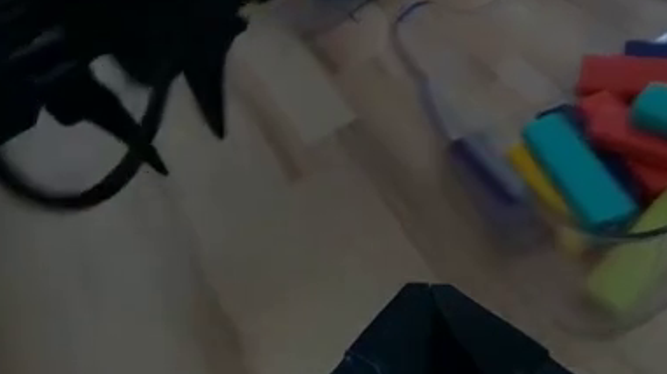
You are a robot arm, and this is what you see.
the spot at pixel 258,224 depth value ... 360 millimeters.
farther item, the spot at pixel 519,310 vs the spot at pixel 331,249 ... The spot at pixel 331,249.
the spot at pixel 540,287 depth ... 284 millimeters.
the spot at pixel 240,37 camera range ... 494 millimeters.
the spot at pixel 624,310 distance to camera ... 262 millimeters.
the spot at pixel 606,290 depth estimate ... 259 millimeters.
